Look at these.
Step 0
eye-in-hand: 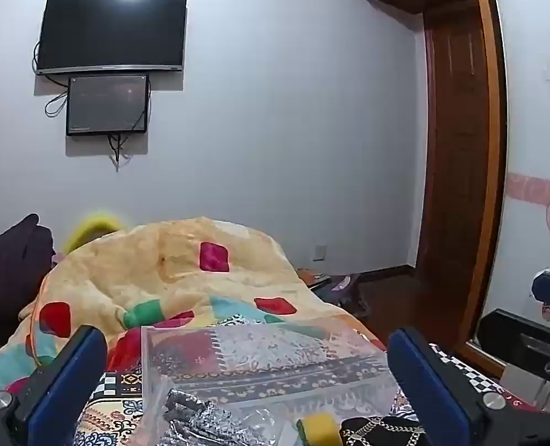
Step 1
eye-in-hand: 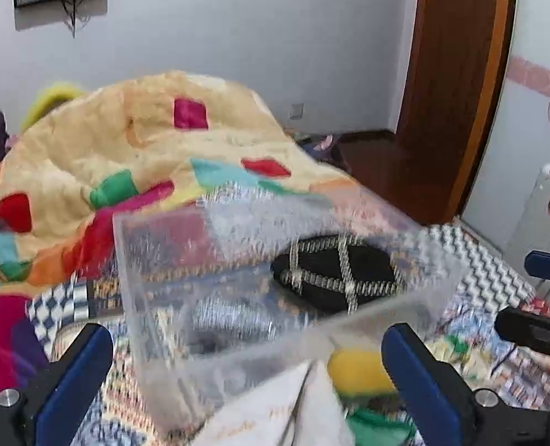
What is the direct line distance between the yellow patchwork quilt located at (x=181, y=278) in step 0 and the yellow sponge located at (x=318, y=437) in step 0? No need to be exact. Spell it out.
Sixty-six centimetres

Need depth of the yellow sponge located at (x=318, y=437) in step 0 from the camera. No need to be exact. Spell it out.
Twenty-two centimetres

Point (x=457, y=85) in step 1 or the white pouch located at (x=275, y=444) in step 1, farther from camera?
Point (x=457, y=85) in step 1

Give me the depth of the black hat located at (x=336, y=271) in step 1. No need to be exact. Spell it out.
Thirty centimetres

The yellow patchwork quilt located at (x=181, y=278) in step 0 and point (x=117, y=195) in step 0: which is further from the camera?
Point (x=117, y=195) in step 0

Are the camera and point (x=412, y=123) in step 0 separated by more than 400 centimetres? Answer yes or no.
No

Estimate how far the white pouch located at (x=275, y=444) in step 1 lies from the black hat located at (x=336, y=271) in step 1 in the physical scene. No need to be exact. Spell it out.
Eighteen centimetres

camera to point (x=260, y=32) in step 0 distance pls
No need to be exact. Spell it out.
One hundred sixty-seven centimetres

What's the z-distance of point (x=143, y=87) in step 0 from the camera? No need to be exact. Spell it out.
One hundred forty-two centimetres

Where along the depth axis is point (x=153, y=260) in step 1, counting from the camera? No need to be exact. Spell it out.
Thirty centimetres

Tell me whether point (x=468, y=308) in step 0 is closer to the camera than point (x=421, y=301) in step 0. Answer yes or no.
Yes

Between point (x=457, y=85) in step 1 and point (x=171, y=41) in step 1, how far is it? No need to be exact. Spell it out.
One hundred sixty-five centimetres

